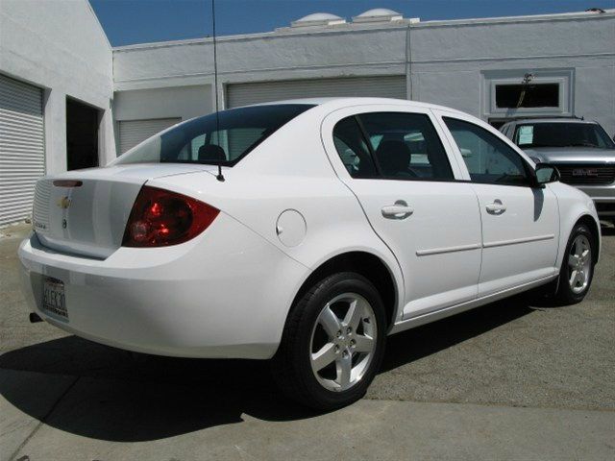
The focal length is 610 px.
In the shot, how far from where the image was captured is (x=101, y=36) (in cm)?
1596

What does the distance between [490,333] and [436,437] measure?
1796 mm

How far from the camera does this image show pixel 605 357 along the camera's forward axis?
401cm

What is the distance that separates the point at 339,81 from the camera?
623 inches

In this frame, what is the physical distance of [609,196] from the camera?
8984 mm

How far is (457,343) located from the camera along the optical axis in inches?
170

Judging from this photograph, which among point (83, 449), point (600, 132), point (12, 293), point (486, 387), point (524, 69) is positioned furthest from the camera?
point (524, 69)

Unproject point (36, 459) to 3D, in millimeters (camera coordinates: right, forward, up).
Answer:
(-1231, 2758, -1039)

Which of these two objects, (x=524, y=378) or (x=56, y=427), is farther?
(x=524, y=378)

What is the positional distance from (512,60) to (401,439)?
14.0 metres

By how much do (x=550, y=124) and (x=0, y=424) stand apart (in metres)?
9.38

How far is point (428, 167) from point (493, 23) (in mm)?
12747

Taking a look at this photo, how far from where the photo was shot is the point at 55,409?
10.8ft

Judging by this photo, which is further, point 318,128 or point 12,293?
point 12,293

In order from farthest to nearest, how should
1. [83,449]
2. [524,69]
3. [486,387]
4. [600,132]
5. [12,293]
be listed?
[524,69] → [600,132] → [12,293] → [486,387] → [83,449]

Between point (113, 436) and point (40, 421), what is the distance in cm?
49

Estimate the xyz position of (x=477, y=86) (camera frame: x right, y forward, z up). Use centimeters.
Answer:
(423, 1518, 358)

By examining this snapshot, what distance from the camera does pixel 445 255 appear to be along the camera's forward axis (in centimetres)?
364

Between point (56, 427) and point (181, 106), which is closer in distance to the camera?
point (56, 427)

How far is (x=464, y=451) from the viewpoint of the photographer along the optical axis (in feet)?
9.11

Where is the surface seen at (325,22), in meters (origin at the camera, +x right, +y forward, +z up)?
(0.49, 16.80, 5.74)

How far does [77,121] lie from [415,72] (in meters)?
8.79

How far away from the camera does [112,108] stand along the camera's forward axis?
16.7m
